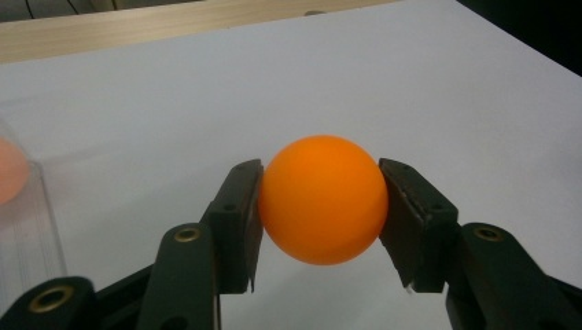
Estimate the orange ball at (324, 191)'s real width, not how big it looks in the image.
1.3 inches
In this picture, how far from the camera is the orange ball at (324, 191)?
2.7 inches
